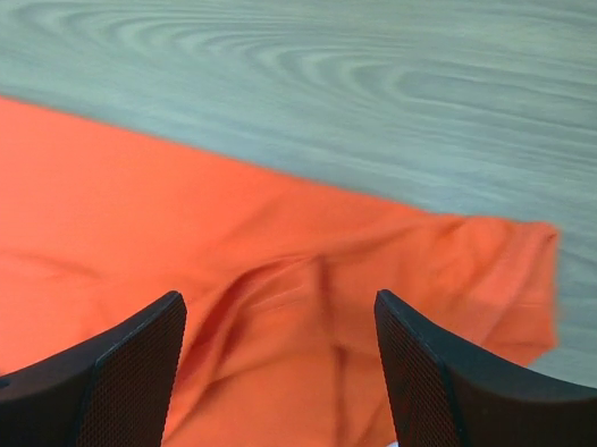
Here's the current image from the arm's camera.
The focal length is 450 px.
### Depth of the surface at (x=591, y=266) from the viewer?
~8.5 inches

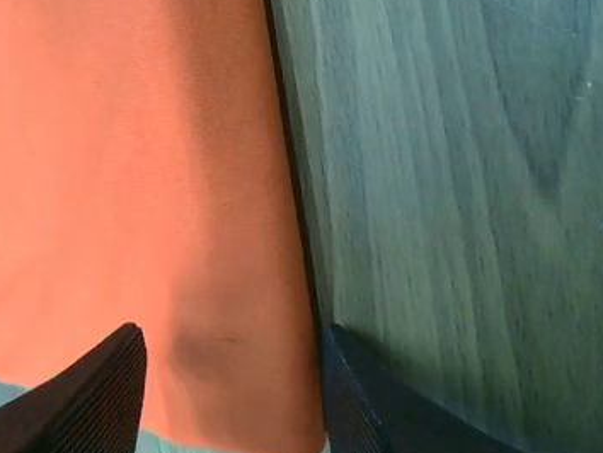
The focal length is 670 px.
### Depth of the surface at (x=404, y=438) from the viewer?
~3.3 inches

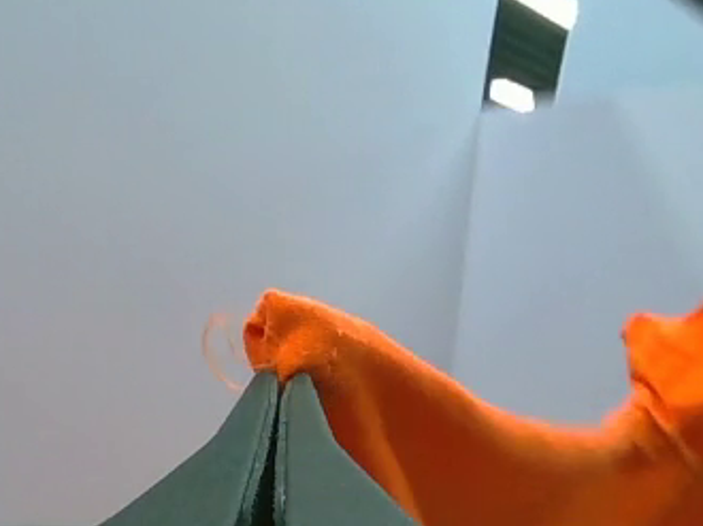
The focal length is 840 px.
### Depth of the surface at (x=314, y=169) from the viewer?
~34.4 inches

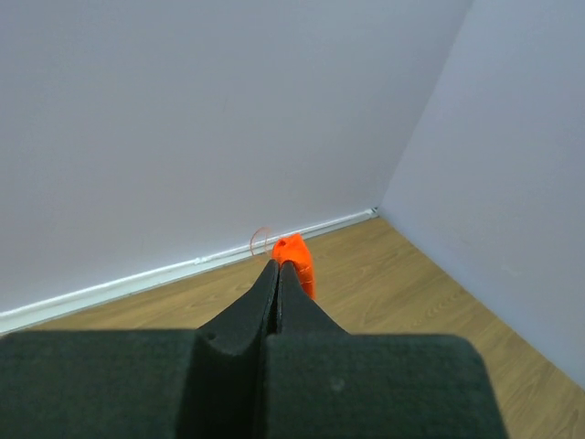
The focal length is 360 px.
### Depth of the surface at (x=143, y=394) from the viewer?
~1.2 inches

